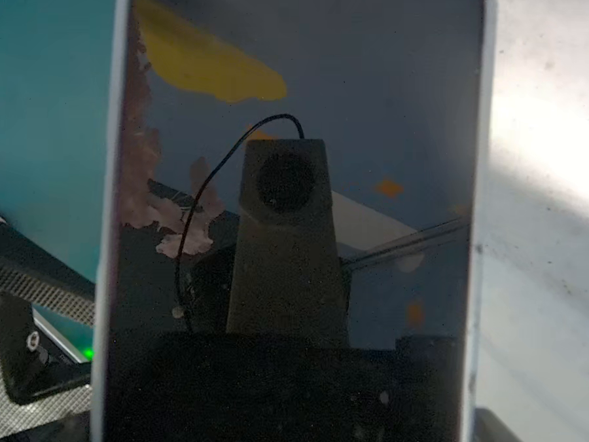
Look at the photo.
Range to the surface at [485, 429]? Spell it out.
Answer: nine centimetres
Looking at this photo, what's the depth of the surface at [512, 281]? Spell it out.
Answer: eighteen centimetres
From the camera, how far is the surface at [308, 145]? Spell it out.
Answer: eight centimetres
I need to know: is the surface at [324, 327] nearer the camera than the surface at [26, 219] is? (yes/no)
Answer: yes
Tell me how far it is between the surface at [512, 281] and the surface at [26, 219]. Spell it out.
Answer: forty centimetres
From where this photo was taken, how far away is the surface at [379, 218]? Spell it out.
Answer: eight centimetres
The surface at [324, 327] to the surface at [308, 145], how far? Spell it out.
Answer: three centimetres
